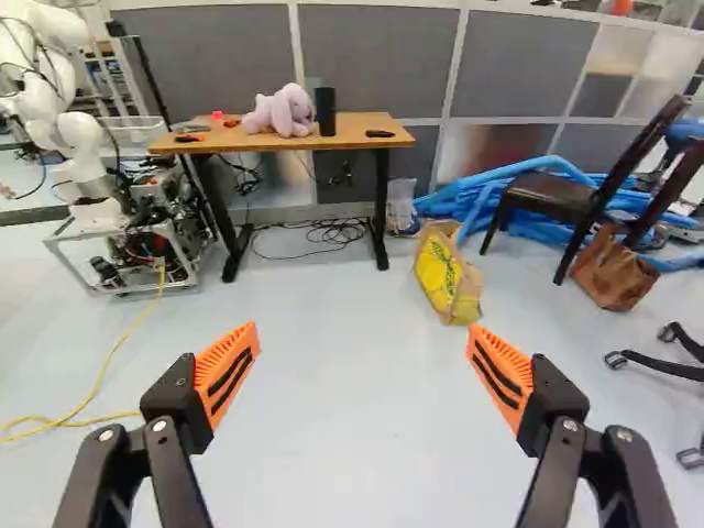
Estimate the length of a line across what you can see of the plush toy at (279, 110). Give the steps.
Actual size ≈ 24.9 cm
Opposite edges: (253, 110), (312, 110)
Size in pixels = 312 - 253 = 59 px
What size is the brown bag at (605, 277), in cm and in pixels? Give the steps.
Actual size ≈ 28.7 cm
Opposite edges: (588, 294), (632, 252)
Size in pixels = √((632 - 588)² + (294 - 252)²) = 61 px
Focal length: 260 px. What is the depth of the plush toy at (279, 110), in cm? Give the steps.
Distance from the camera = focal length × actual size / size in pixels = 260 × 24.9 / 59 = 109.7 cm
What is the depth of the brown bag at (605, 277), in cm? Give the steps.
Distance from the camera = focal length × actual size / size in pixels = 260 × 28.7 / 61 = 122.3 cm
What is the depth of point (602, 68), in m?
1.560
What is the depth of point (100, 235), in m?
1.082
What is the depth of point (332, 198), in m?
1.900
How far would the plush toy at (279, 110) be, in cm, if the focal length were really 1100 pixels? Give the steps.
Distance from the camera = focal length × actual size / size in pixels = 1100 × 24.9 / 59 = 464.2 cm
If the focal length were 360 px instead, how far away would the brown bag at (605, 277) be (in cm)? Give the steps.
Distance from the camera = focal length × actual size / size in pixels = 360 × 28.7 / 61 = 169.4 cm
